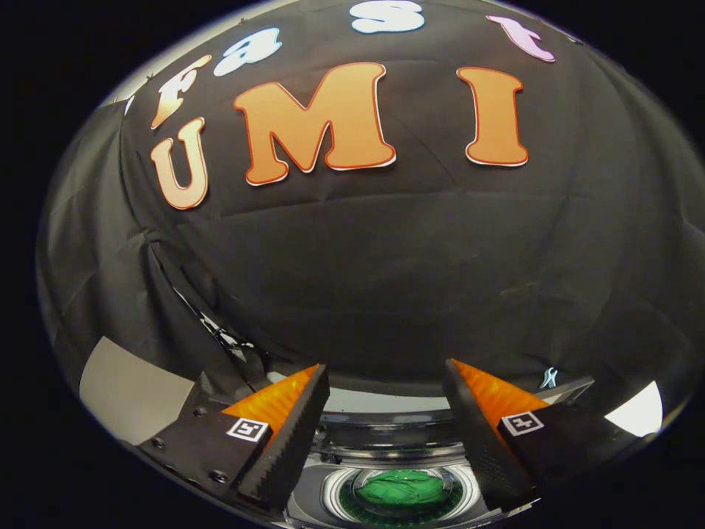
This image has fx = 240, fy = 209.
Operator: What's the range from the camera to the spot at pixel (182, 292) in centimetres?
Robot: 83.8
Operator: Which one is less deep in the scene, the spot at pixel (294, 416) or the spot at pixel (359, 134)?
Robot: spot at pixel (294, 416)
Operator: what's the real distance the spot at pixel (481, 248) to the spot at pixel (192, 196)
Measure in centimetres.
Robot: 90.7
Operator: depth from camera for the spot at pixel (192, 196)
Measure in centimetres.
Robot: 61.7
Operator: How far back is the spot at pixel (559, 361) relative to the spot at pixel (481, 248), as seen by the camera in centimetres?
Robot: 11.0
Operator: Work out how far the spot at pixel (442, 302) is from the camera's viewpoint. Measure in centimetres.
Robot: 67.0
